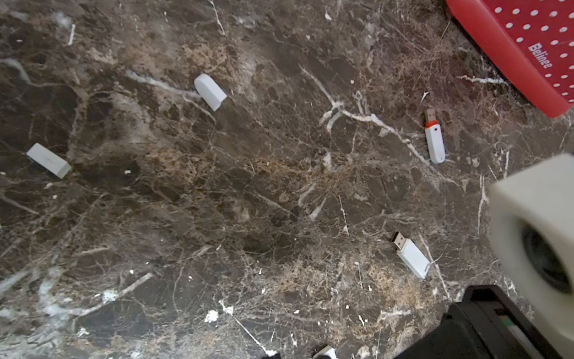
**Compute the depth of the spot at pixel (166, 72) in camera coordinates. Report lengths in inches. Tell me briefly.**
Relative to the camera, the spot at pixel (166, 72) sits at a depth of 8.4in.

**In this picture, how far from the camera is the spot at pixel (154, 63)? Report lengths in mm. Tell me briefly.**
From the viewpoint of this photo, the spot at pixel (154, 63) is 209mm away.

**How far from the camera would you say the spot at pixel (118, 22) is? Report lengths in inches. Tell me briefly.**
The distance from the camera to the spot at pixel (118, 22) is 7.9in.

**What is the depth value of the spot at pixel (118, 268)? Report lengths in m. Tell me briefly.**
The spot at pixel (118, 268) appears at a camera distance of 0.186m.

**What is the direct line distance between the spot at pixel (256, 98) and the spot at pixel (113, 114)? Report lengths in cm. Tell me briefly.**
The distance separating the spot at pixel (256, 98) and the spot at pixel (113, 114) is roughly 9.8cm.

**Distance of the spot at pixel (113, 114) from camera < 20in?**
yes

